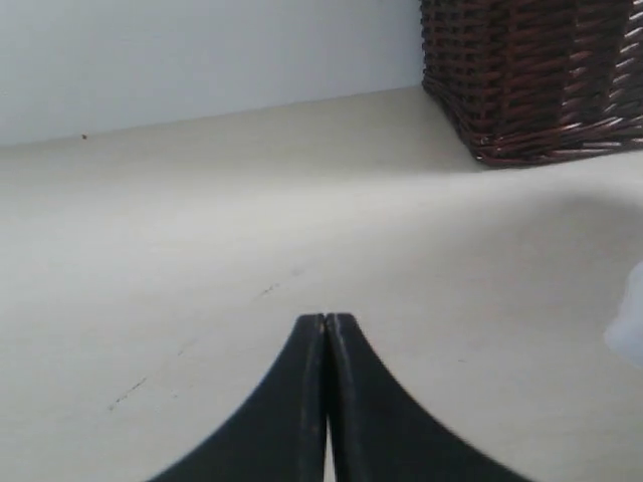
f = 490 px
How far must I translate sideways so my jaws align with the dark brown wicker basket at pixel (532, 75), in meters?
The sideways correction needed to align the end effector with the dark brown wicker basket at pixel (532, 75) is 0.182 m right.
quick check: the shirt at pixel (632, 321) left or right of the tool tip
Relative to the end effector, the shirt at pixel (632, 321) falls on the right.
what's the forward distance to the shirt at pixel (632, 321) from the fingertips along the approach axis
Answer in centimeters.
In the gripper's forward direction, the gap from the tips to the shirt at pixel (632, 321) measures 17.5 cm.
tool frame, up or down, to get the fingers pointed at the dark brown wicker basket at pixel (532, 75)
For pointing at the dark brown wicker basket at pixel (532, 75), the required vertical shift in the gripper frame is up.
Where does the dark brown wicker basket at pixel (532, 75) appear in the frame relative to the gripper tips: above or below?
In the frame, the dark brown wicker basket at pixel (532, 75) is above the gripper tips.
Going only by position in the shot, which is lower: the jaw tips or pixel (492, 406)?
Pixel (492, 406) is lower in the shot.
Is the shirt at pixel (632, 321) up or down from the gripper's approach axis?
In the tool frame, pointing straight at the shirt at pixel (632, 321) requires the gripper to move down.
